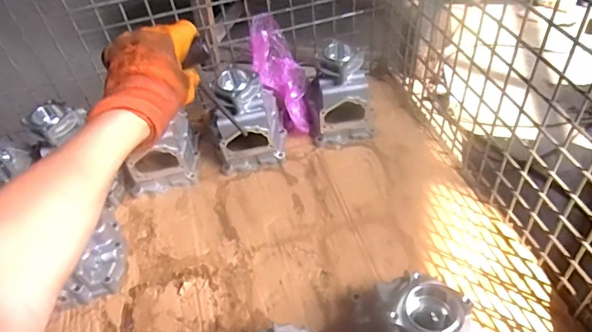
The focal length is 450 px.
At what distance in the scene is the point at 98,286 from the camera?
0.870 m

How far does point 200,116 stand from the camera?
4.022 ft

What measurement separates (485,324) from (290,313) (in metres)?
0.336

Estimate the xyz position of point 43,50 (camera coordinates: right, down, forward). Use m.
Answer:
(-0.581, -0.266, 1.047)

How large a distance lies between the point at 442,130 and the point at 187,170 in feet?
1.999

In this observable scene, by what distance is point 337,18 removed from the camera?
115.5cm

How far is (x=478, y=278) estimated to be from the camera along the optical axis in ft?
2.726

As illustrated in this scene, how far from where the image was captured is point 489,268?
0.844m

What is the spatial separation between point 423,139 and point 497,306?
43.1 cm

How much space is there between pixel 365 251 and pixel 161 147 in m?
0.494

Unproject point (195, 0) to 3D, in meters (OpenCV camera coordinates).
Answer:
(-0.229, -0.379, 1.037)

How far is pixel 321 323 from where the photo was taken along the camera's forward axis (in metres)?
0.813

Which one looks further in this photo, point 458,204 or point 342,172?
point 342,172

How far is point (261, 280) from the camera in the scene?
87.9 centimetres

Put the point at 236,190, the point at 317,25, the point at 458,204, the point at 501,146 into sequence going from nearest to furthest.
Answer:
the point at 501,146 < the point at 458,204 < the point at 236,190 < the point at 317,25

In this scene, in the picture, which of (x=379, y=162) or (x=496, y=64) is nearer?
(x=496, y=64)

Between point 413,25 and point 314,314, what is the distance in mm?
684

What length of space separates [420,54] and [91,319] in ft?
2.957

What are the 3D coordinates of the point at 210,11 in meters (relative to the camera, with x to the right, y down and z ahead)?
(-0.201, -0.362, 1.062)

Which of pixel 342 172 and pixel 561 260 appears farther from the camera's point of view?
pixel 342 172

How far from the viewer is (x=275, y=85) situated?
114.2 cm

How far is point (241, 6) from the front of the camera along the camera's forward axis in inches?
42.25

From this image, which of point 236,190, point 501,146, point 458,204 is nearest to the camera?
point 501,146
